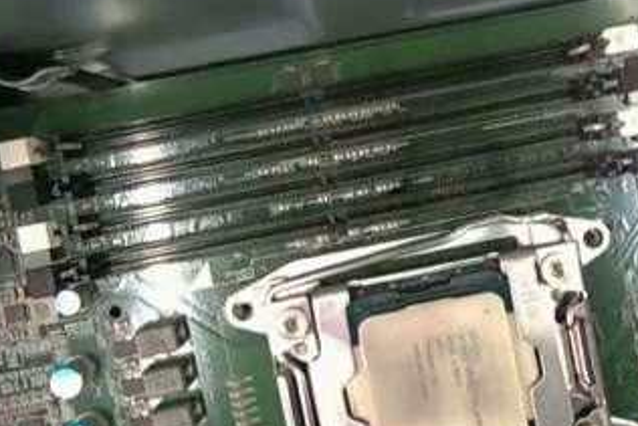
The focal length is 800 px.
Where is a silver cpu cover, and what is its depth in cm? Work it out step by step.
Pixel: (489, 362)
Opposite edges: (284, 410), (593, 342)
Size in the image = sqrt((593 - 284)^2 + (410 - 342)^2) = 316 px
Real size: about 8.2 cm
Distance from the camera = focal length * real size / size in the image = 800 * 8.2 / 316 = 20.8 cm
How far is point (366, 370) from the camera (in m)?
0.204
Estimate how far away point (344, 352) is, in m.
0.204
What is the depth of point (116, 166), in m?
0.201
